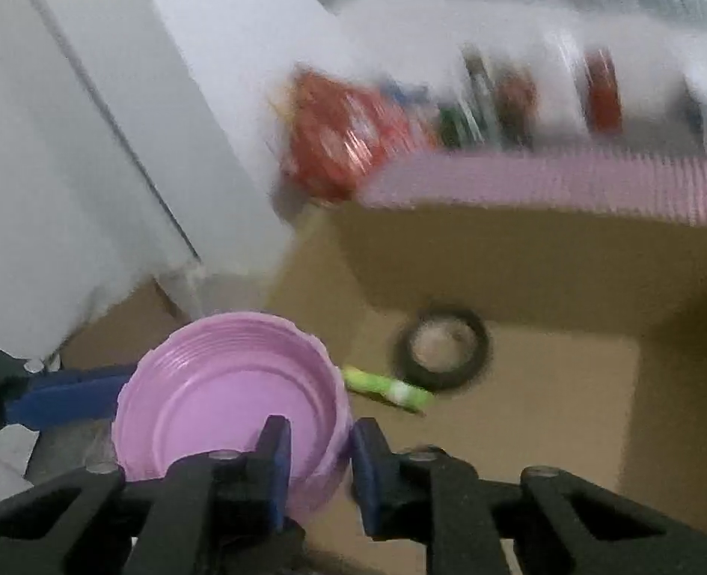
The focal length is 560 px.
Input: What's the depth of the open cardboard box at (705,381) in this frame?
Output: About 329 millimeters from the camera.
Input: Let me check the distance from the open cardboard box at (705,381) to the surface at (445,228).
Output: roughly 210 millimeters
Input: Depth to the surface at (445,228), please.
Output: Roughly 373 millimeters.
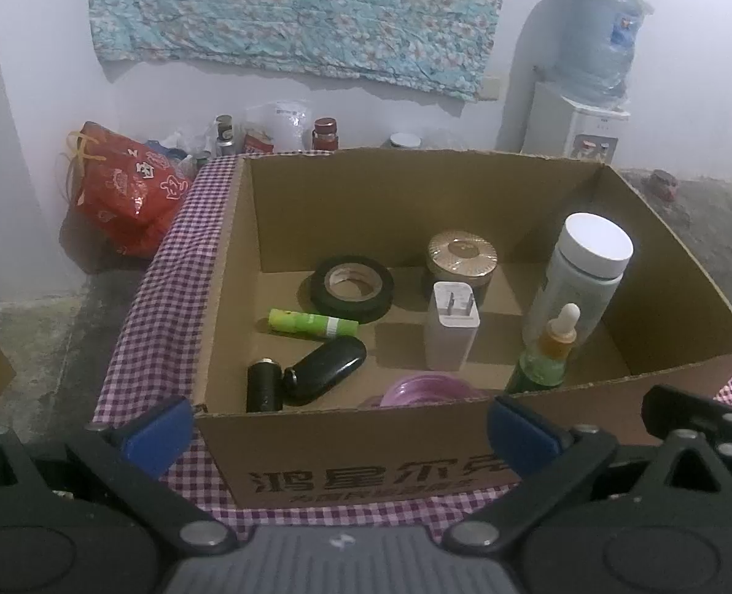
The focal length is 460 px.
Input: What's the depth of the green tube at (311,323) in this frame?
Output: About 344 millimeters from the camera.
Input: Let me check the distance from the dropper bottle at (551,350) to the white-capped bottle at (583,273).
Output: roughly 61 millimeters
Input: Depth to the black case at (323,370), please.
Output: Roughly 302 millimeters.
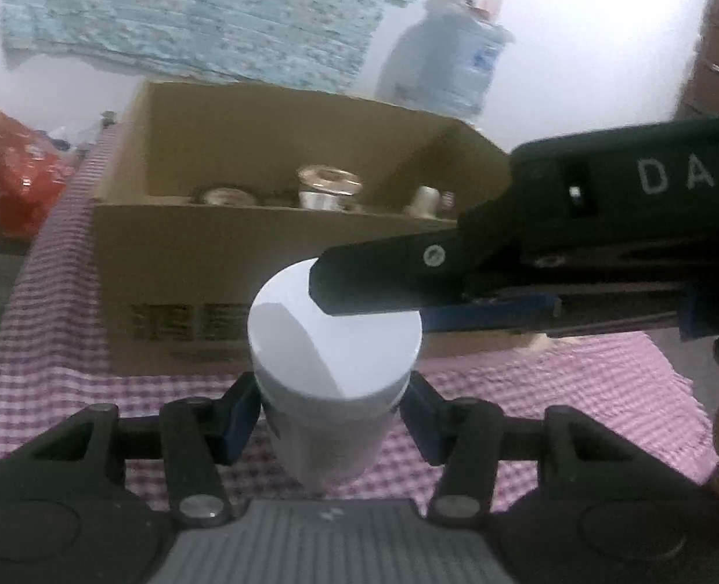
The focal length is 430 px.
Input: What's the depth of the surface at (480,163) in this frame?
Output: About 387 millimeters from the camera.
Input: Let me check the distance from the white bottle at (335,377) to the surface at (669,100).
Output: roughly 3245 millimeters
Input: Depth to the red bag at (13,168), please.
Output: Roughly 691 millimeters.
